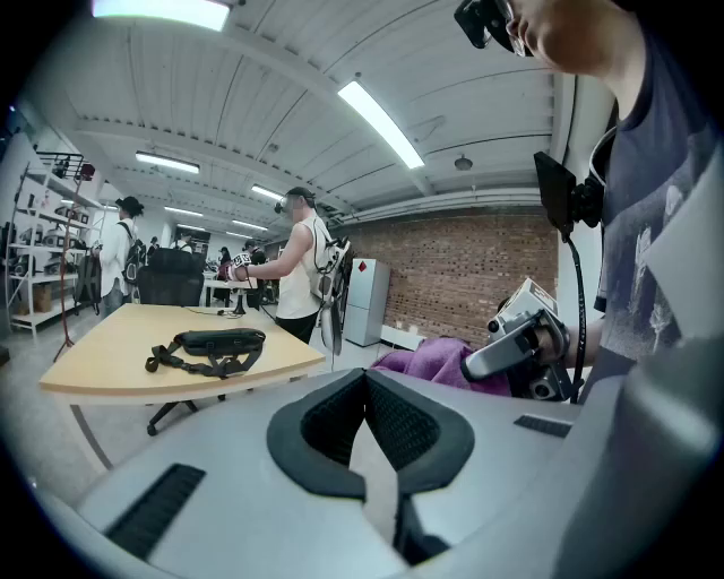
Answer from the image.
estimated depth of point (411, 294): 115.8 in
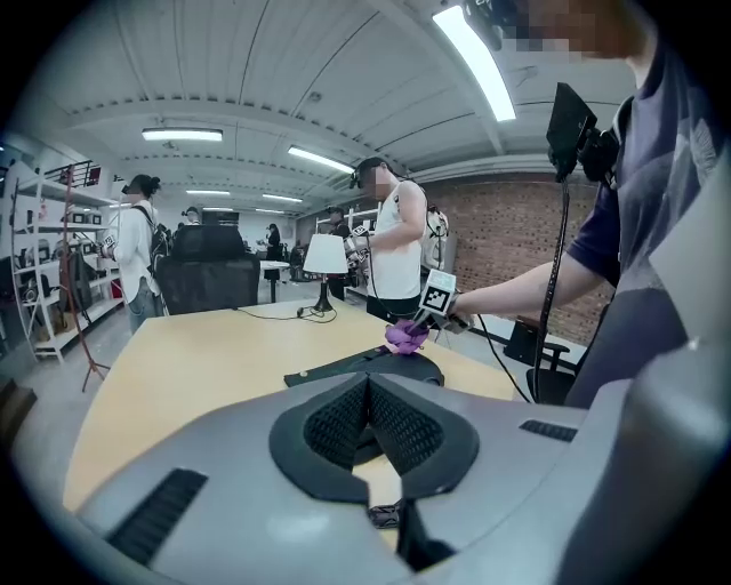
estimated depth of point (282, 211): 190.4 in
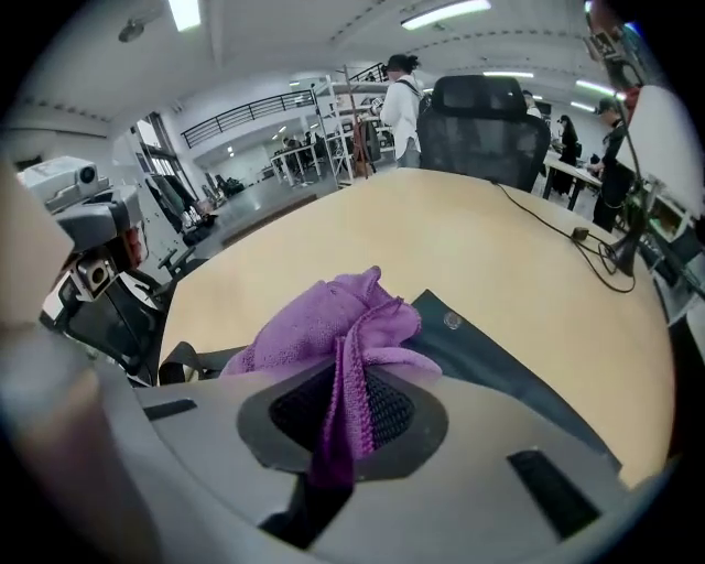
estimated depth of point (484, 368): 4.3 in
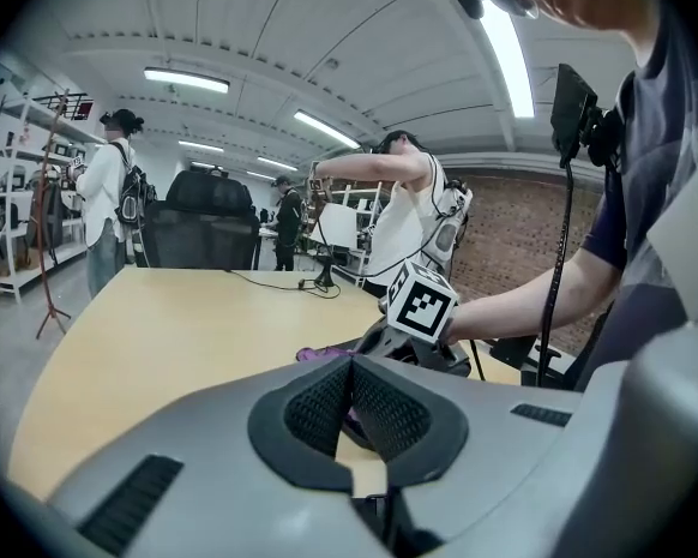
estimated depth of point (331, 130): 89.3 in
